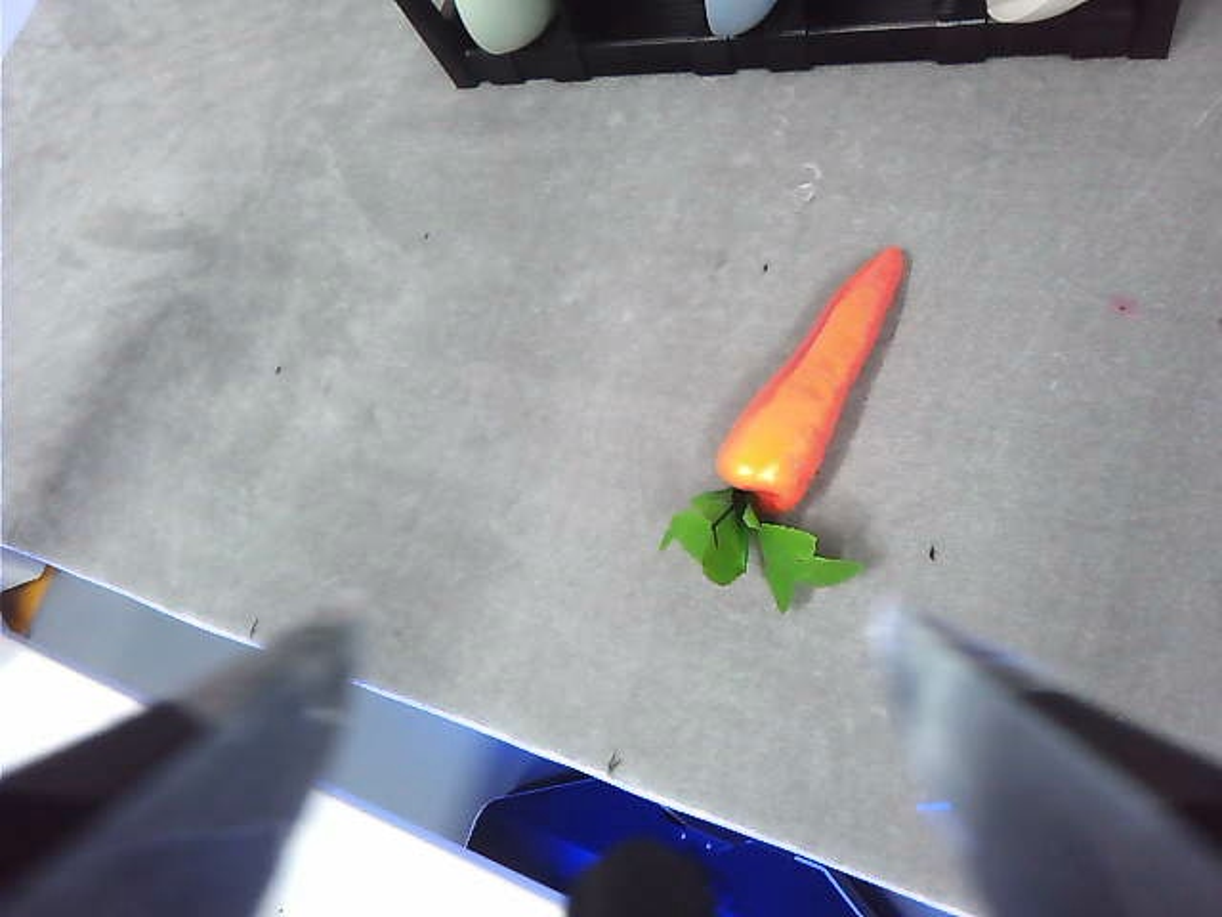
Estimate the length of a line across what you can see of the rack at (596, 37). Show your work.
Real span ≈ 40.0 cm
Opposite edges: (426, 43), (1169, 43)
Span in the image = 1169 − 426 = 743 px
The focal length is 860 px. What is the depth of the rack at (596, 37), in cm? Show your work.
Distance = focal length × real span / span in the image = 860 × 40.0 / 743 = 46.3 cm
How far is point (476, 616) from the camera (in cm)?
42.5
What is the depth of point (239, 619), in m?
0.474
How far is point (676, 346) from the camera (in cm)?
43.9
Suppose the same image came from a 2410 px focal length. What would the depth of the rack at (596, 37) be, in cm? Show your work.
Distance = focal length × real span / span in the image = 2410 × 40.0 / 743 = 129.7 cm
